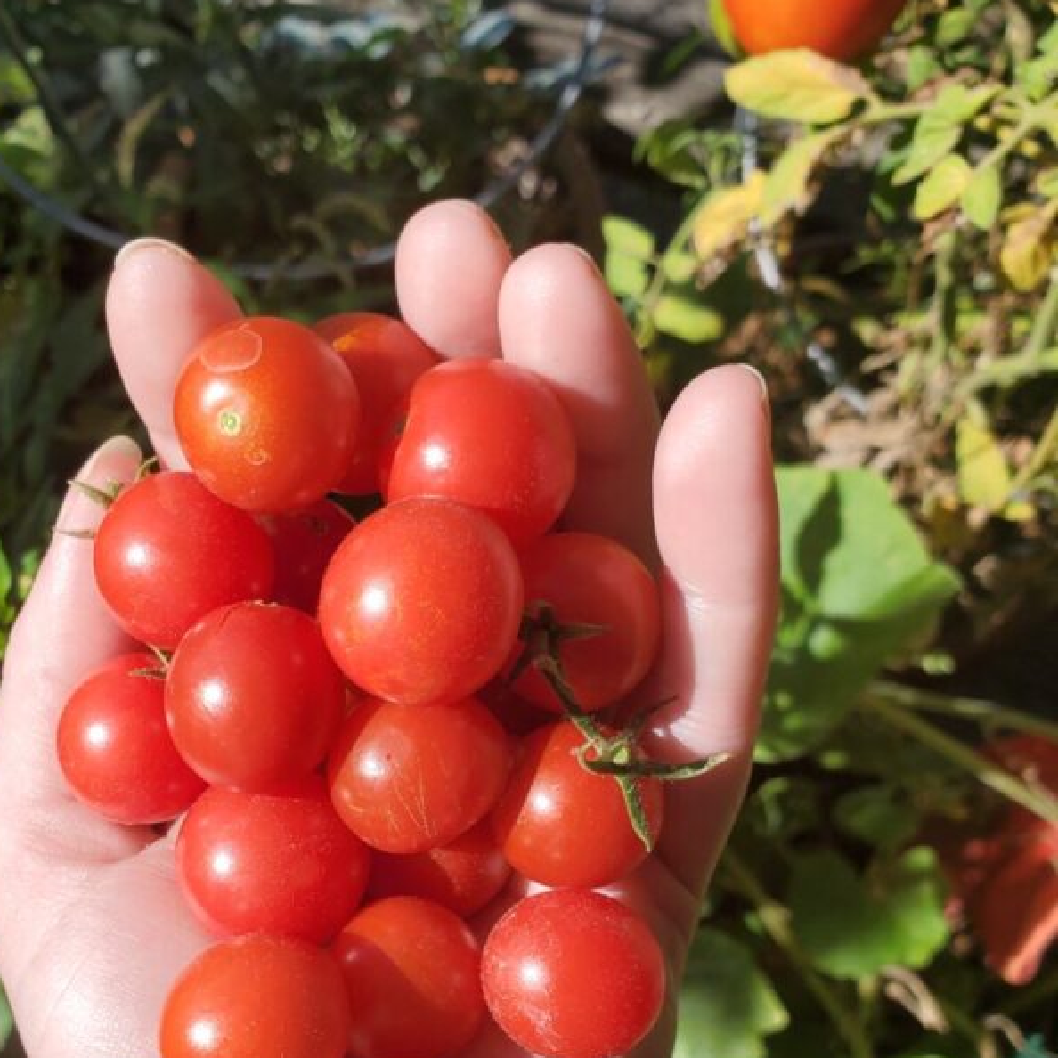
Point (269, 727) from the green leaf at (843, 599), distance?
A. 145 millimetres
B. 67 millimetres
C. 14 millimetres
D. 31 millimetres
A. 145 millimetres
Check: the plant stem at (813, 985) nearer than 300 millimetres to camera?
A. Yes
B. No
B. No
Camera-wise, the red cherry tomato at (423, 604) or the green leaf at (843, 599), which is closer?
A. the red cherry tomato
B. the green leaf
A. the red cherry tomato
